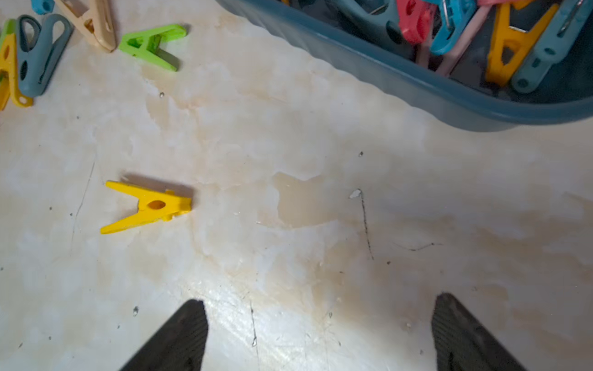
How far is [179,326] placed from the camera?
3.49 inches

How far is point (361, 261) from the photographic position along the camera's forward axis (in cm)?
17.0

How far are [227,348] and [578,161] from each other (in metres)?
0.21

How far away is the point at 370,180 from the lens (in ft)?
0.56

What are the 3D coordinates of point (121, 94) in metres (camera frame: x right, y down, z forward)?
(-0.123, -0.061, 0.222)

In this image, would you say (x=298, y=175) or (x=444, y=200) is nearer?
(x=444, y=200)

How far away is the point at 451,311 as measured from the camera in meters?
0.09

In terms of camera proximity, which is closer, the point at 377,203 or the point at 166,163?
the point at 377,203

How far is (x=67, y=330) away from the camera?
213mm

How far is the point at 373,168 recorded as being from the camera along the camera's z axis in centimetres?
17.2

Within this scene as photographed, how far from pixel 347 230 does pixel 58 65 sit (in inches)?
9.62

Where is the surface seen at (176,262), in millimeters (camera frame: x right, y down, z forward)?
(-71, 42, 199)

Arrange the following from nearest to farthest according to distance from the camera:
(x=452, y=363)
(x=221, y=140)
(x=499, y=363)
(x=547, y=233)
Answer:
(x=499, y=363) < (x=452, y=363) < (x=547, y=233) < (x=221, y=140)

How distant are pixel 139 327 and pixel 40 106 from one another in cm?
16.9

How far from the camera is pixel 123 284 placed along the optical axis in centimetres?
20.6

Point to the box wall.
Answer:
(319, 51)

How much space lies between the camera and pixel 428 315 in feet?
0.52
